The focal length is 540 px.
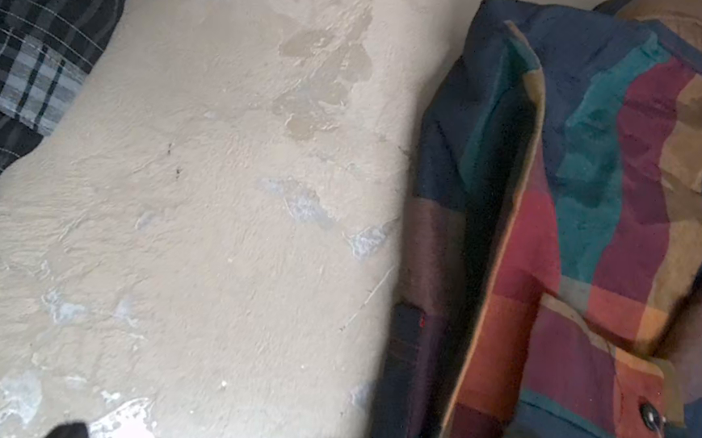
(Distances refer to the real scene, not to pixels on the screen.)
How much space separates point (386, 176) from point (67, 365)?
165 millimetres

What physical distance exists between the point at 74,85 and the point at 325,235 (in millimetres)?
128

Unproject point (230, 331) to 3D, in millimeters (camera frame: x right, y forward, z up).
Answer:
(-56, 249, -47)

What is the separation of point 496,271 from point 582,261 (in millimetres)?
69

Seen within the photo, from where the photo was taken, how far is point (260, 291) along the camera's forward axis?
0.832ft

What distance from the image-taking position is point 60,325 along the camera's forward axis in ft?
0.73

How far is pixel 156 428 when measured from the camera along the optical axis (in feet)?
0.78

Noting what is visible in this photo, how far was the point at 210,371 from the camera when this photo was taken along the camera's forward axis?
0.808 ft

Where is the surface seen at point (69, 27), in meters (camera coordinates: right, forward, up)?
(-0.106, 0.186, 0.067)

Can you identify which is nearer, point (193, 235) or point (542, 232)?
point (193, 235)

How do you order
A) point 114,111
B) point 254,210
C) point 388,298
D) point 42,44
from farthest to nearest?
point 388,298 → point 254,210 → point 114,111 → point 42,44

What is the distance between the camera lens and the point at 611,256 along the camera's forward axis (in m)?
0.30

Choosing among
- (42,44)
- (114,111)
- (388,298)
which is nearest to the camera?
(42,44)

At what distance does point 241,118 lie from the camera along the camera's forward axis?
247mm

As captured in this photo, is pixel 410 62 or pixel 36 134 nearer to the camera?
pixel 36 134

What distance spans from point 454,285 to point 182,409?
13.4 centimetres

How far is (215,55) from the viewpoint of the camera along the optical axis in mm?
241

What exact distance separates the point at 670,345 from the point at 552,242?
0.11 m

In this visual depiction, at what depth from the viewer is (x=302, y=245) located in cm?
26.1

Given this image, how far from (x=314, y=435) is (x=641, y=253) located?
0.19 metres

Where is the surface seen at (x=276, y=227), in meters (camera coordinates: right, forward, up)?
(-0.037, 0.255, -0.003)

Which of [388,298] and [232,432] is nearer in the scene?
[232,432]

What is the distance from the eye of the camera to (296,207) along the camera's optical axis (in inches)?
10.19
